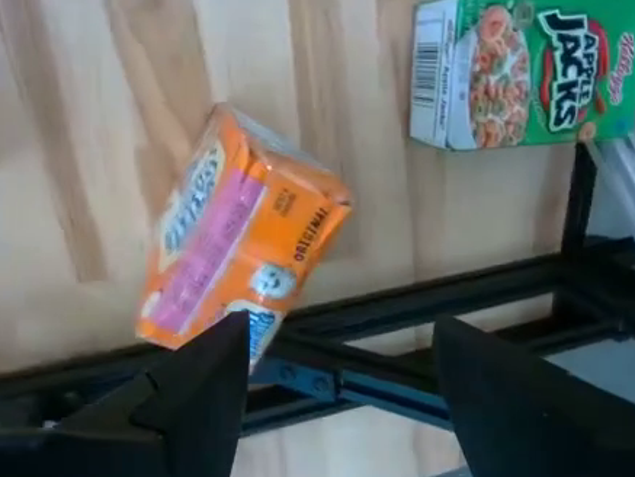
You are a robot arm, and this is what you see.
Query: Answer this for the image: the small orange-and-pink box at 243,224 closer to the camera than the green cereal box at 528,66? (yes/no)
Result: yes
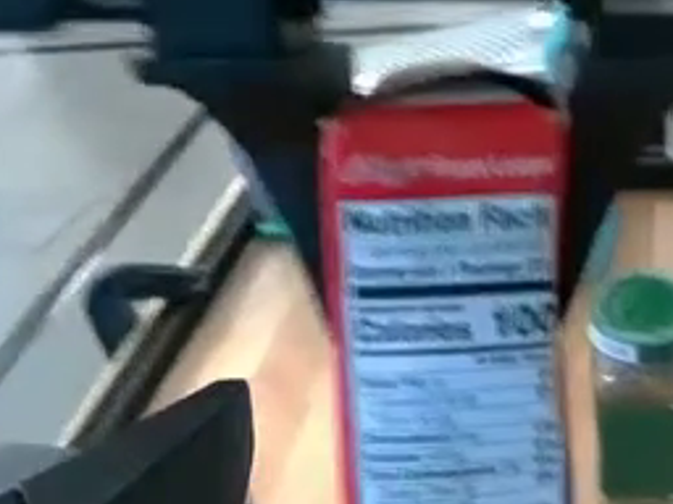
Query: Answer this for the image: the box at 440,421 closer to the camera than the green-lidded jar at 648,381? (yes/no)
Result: yes
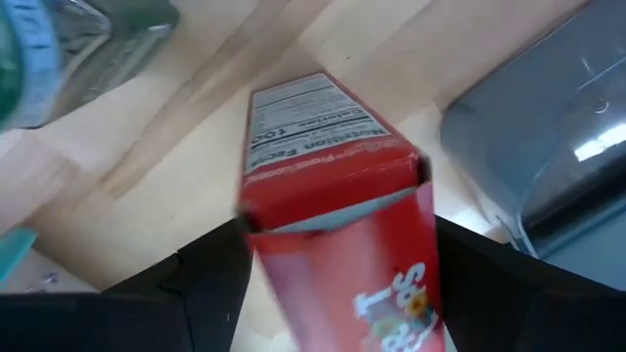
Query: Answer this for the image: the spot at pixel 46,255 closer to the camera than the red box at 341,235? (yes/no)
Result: no
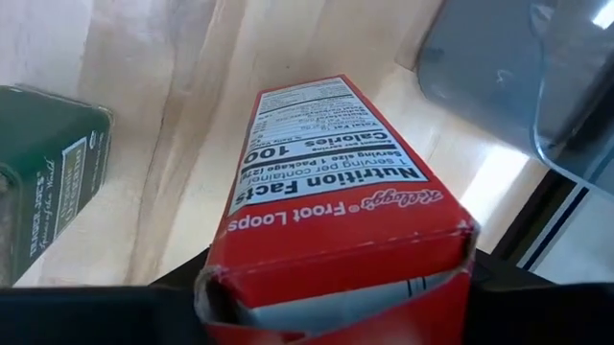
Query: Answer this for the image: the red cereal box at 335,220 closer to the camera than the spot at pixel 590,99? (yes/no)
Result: yes
